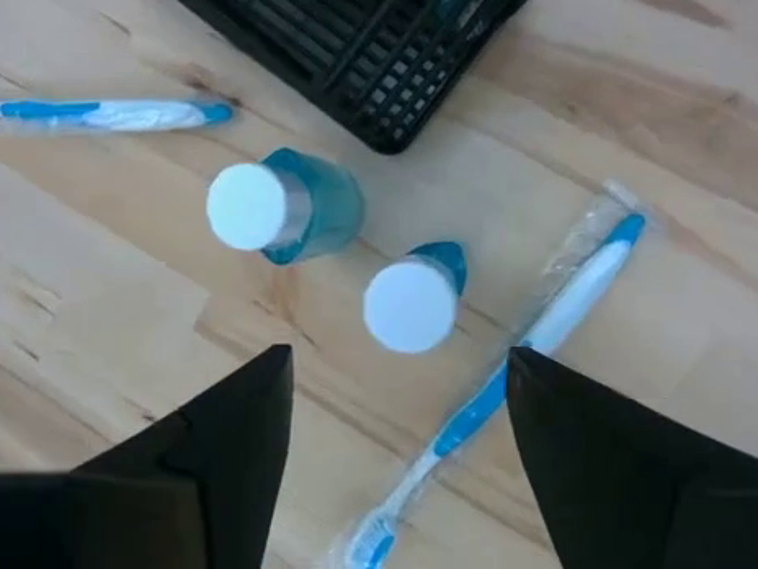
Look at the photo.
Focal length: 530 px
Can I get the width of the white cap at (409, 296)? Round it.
0.02 m
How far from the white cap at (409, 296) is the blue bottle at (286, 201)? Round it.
0.04 m
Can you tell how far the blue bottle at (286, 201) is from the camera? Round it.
0.13 m
